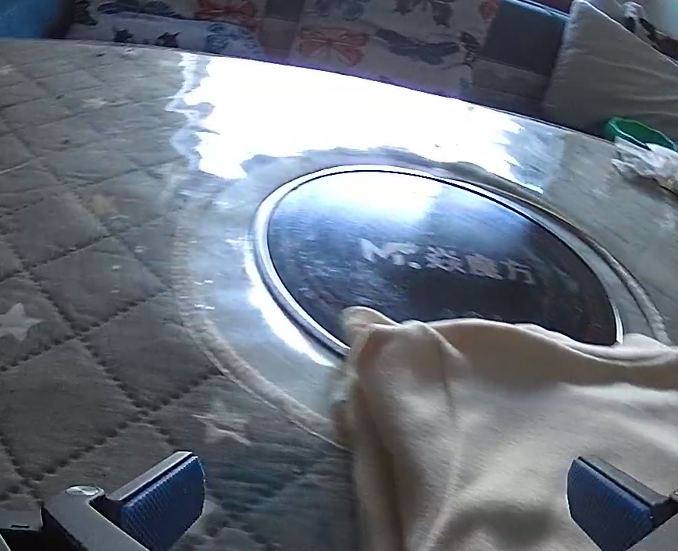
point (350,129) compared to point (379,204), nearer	point (379,204)
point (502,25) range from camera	187.1 centimeters
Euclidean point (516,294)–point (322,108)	27.3 centimeters
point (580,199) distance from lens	49.1 centimeters
